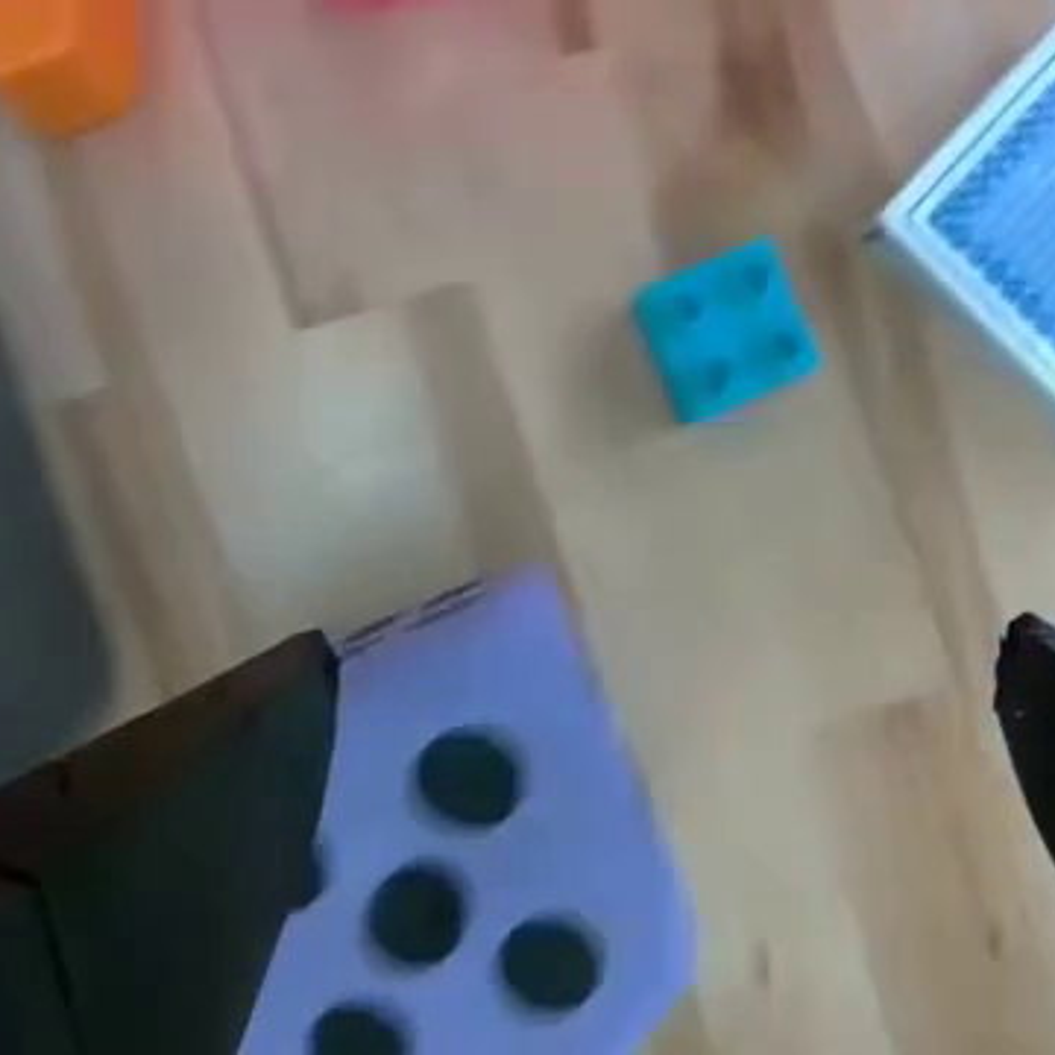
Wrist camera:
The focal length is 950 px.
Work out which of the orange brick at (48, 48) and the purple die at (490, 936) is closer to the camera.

the purple die

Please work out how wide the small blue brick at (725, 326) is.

34 millimeters

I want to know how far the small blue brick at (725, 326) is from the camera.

208 millimeters

